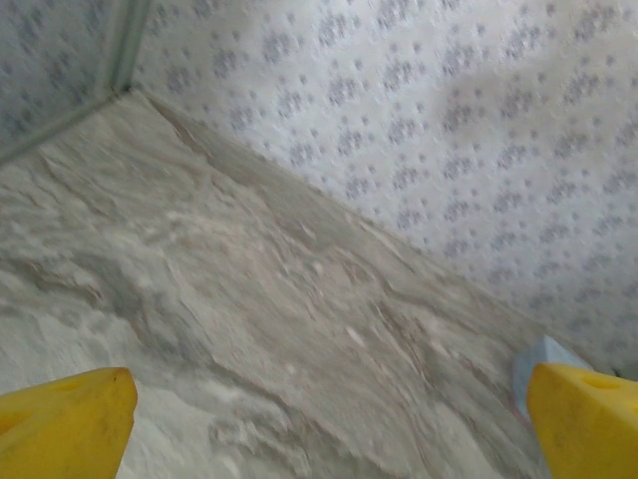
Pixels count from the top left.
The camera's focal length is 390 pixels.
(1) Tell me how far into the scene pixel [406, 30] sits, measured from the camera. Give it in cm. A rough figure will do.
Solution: 55
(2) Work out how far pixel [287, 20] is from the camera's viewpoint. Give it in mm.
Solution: 559
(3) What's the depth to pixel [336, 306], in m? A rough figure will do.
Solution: 0.52
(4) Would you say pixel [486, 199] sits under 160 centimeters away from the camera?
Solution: Yes
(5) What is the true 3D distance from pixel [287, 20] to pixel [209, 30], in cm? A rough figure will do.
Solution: 12
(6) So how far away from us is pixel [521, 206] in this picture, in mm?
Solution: 687
